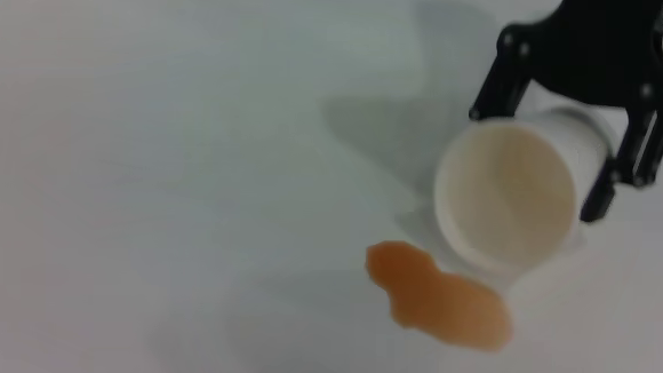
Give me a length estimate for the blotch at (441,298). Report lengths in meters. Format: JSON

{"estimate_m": 0.074}

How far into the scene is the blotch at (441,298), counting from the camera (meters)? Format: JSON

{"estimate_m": 0.332}

